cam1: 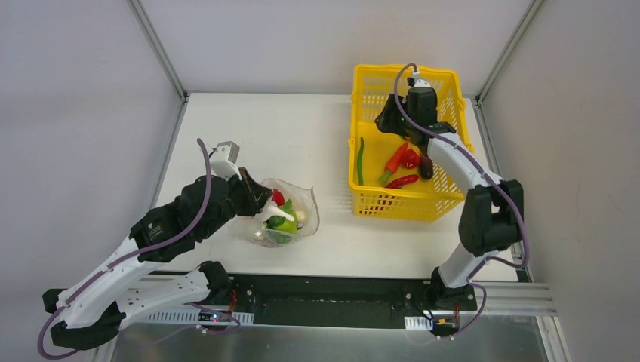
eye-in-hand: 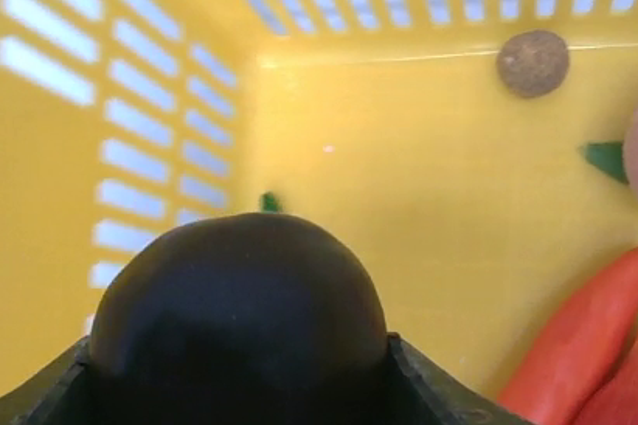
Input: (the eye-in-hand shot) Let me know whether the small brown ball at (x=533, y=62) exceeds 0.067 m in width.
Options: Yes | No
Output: No
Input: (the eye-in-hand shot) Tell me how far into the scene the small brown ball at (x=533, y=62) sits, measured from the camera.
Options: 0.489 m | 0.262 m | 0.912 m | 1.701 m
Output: 0.262 m
